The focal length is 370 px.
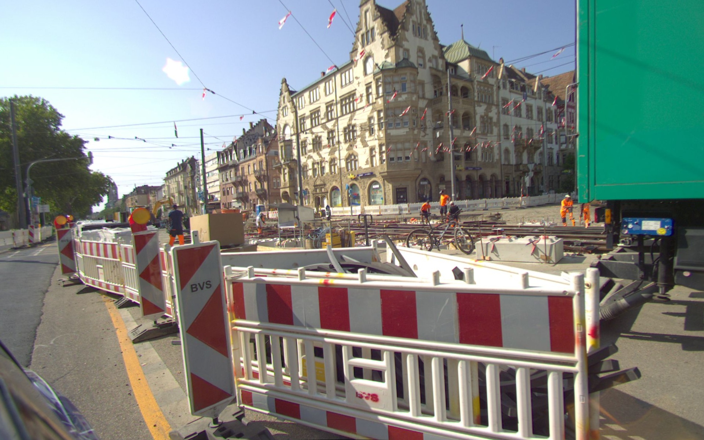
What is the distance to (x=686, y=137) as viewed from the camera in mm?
2707

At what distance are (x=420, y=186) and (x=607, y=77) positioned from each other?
42.5 metres

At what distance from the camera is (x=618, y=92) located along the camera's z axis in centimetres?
296

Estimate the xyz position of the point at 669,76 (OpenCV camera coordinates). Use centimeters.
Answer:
(243, -104, 276)

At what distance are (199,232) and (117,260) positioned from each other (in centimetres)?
250

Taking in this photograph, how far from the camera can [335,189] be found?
4983 centimetres

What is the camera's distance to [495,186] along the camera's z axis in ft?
170

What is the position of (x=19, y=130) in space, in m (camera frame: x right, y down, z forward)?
(-38.74, -10.18, 43.40)

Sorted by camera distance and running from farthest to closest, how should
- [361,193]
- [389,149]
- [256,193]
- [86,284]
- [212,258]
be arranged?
[256,193] > [361,193] > [389,149] > [212,258] > [86,284]

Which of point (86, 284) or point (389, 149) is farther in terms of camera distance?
point (389, 149)

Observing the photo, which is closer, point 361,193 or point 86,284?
point 86,284

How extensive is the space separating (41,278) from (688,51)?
37.7 feet

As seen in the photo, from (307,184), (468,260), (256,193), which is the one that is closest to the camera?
(468,260)

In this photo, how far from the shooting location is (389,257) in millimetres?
8646

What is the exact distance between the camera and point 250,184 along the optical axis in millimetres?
74916

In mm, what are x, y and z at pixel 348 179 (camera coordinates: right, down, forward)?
(220, -4929, 46968)

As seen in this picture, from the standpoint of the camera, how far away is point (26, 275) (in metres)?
9.15

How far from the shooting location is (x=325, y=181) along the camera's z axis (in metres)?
51.8

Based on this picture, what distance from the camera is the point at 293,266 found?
821 centimetres

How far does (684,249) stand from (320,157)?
50661 mm

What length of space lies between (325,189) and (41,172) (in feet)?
115

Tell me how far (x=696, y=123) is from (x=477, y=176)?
146 ft
